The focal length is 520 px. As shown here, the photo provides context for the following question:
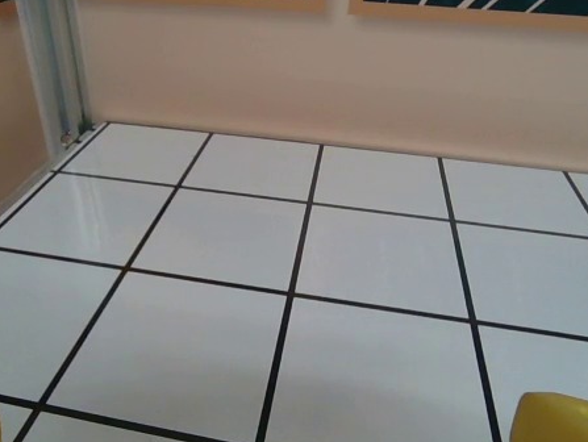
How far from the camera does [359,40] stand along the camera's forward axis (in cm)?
45.1

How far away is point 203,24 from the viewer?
1.510ft

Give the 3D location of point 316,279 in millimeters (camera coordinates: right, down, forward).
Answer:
(13, 35, 309)

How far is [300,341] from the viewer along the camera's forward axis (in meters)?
0.27

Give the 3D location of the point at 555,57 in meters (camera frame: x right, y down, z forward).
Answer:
(0.210, -0.132, 0.439)

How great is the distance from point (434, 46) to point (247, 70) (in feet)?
0.53

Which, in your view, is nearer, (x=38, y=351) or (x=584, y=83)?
(x=38, y=351)

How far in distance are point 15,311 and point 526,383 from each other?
0.864 ft

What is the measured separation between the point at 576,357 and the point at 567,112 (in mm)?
261

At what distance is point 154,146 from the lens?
1.446ft

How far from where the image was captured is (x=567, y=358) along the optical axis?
27.2cm

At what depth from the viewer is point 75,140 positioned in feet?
1.59

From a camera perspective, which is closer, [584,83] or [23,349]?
[23,349]

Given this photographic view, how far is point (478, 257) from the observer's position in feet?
1.11

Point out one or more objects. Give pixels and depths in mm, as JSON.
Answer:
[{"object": "aluminium post", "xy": [55, 28], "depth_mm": 452}, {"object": "peach-coloured wall", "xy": [355, 82], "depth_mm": 470}]

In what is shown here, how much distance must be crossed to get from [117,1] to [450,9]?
0.942ft

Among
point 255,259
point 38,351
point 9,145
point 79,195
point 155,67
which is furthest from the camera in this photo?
point 155,67

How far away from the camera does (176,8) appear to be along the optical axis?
0.46 m
